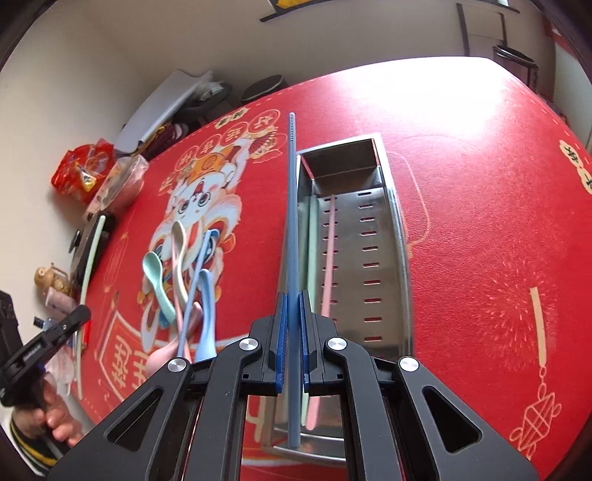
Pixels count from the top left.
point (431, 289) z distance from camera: 157 mm.
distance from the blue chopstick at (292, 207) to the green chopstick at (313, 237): 82 mm.
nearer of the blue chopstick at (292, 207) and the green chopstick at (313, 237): The blue chopstick.
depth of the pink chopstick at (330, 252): 209 mm.
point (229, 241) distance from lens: 278 mm.
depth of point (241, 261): 254 mm.
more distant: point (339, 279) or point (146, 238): Point (146, 238).
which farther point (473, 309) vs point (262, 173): Point (262, 173).
